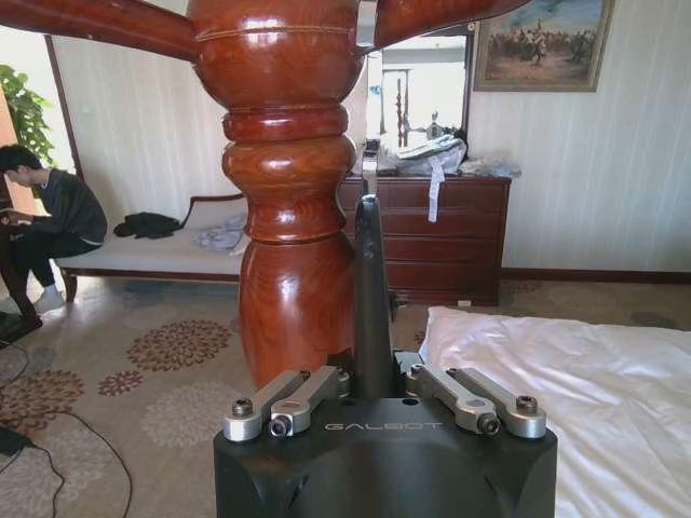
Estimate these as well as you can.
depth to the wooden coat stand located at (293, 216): 23 centimetres
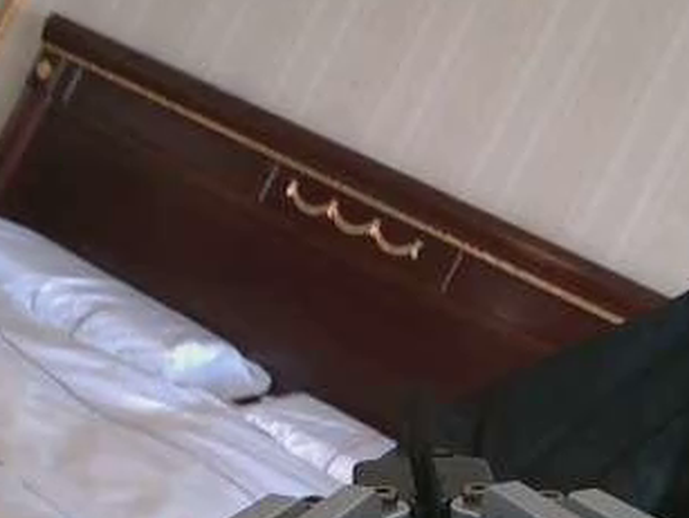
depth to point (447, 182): 201 centimetres
